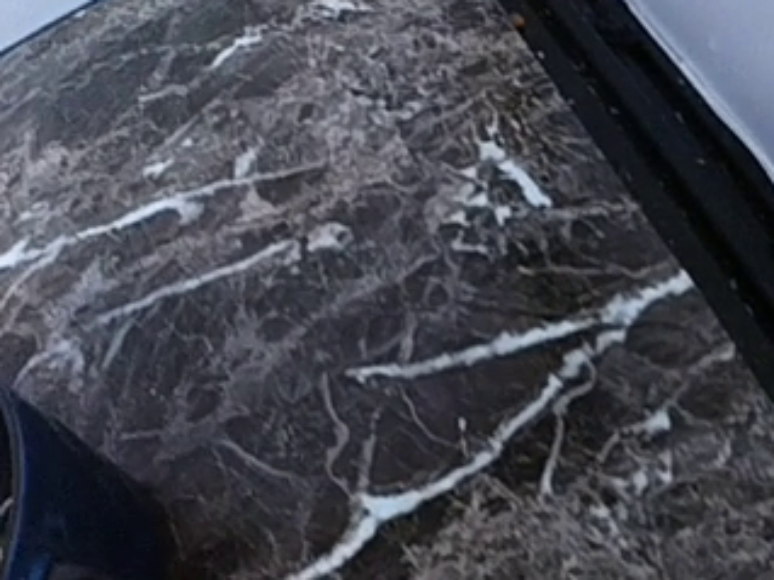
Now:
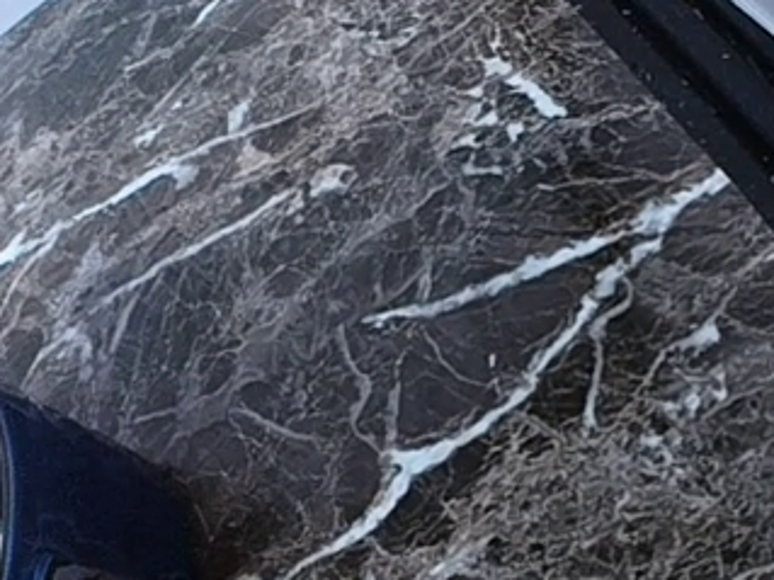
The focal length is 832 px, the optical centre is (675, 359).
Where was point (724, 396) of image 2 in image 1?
[669, 479]
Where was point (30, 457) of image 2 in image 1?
[36, 460]
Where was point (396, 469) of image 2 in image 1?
[364, 513]
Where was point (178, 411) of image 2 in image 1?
[163, 434]
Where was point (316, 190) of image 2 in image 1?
[313, 245]
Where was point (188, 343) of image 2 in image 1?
[178, 371]
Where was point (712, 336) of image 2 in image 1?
[663, 423]
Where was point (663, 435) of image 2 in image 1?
[611, 508]
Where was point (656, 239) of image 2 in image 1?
[621, 329]
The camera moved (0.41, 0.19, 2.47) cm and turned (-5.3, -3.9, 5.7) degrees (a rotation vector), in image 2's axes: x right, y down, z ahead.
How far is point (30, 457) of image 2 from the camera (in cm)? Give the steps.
Match in image 1: (36, 460)
Lens distortion: too large to triangulate
Depth by eye ~ 14.6 cm
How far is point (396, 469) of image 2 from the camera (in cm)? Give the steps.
Match in image 1: (364, 513)
Lens distortion: too large to triangulate
Depth by eye ~ 22.2 cm
